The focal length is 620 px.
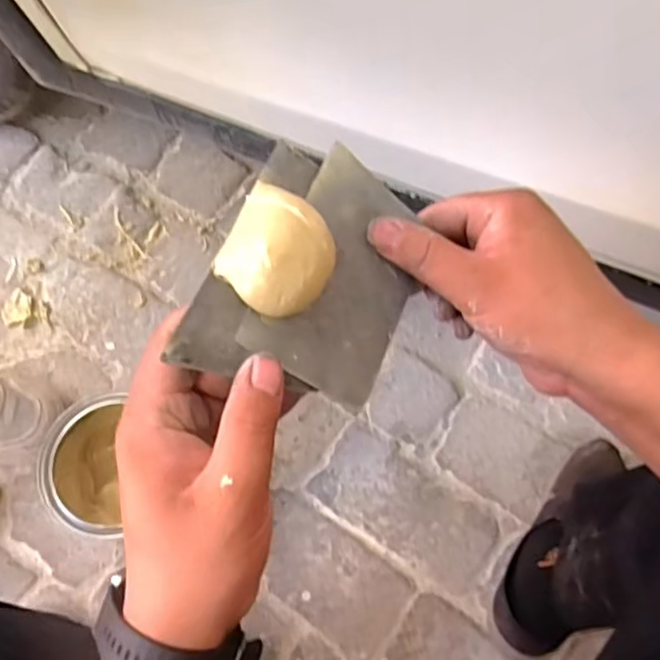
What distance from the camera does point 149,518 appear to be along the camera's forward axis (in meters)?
0.259

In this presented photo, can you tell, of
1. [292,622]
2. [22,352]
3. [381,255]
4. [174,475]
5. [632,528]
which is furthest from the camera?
[22,352]

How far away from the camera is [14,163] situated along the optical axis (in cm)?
97.6

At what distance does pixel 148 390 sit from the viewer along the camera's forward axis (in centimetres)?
27.1

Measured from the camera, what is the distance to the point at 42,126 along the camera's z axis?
99.6 cm

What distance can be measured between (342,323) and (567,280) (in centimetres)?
11.1

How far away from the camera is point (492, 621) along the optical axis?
0.729 m

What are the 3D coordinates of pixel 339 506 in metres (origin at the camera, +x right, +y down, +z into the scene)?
(0.013, 0.226, 0.797)

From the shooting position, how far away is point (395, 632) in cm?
74.6

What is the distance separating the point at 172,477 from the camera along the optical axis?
0.261 m

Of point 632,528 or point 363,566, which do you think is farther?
point 363,566

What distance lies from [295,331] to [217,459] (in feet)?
0.246

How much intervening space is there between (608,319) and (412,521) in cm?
56.4

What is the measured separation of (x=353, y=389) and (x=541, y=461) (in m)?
0.586

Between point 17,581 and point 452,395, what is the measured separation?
601 mm

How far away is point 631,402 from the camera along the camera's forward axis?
0.962ft

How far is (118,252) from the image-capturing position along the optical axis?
92.2 cm

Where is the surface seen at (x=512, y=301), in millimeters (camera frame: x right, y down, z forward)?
(88, -14, 299)

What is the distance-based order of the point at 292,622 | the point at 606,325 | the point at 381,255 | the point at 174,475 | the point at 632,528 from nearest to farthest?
the point at 174,475 → the point at 606,325 → the point at 381,255 → the point at 632,528 → the point at 292,622

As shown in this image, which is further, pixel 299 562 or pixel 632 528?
pixel 299 562

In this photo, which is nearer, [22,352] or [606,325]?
[606,325]

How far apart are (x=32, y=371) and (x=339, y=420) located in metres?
0.432

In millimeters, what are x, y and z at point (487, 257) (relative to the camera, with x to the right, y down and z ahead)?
(78, -36, 307)
